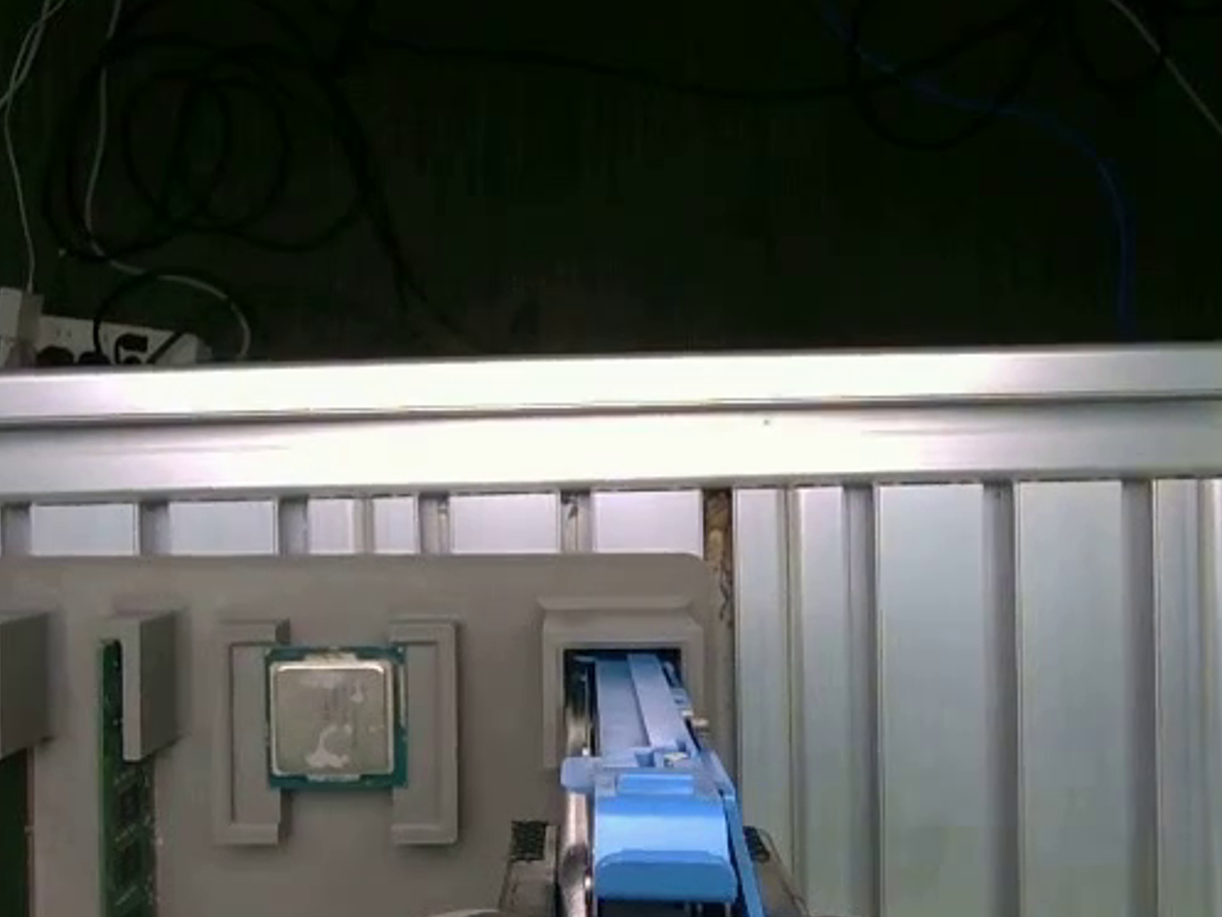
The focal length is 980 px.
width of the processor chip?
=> 1.4 inches
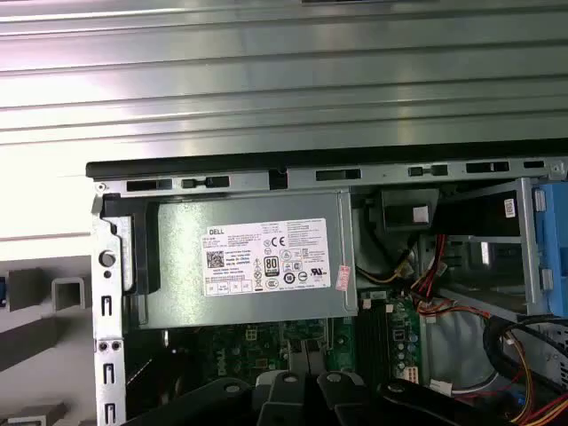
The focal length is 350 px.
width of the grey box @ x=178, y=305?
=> 3.0 inches
